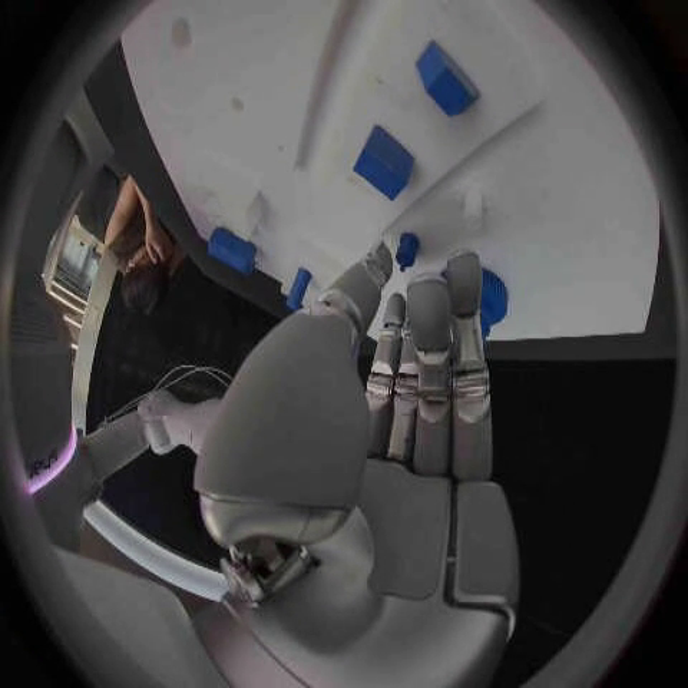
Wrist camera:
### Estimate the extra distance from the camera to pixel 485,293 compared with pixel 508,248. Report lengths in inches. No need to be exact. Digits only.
1

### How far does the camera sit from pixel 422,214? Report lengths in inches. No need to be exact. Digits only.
4

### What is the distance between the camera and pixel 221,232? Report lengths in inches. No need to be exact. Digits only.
8

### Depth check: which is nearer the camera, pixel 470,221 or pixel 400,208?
pixel 470,221

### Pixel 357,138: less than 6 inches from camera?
Yes.

